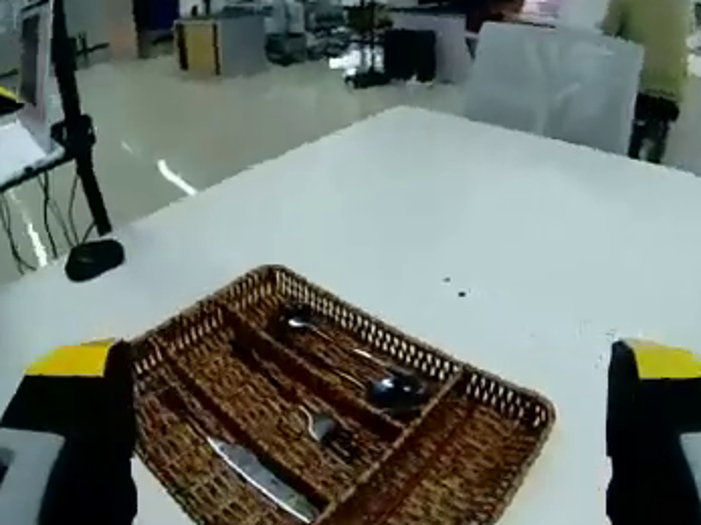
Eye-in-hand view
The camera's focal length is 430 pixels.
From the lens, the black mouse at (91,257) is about 54.8cm away.
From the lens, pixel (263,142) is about 304.3cm away.
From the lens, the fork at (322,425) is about 37.0cm away.
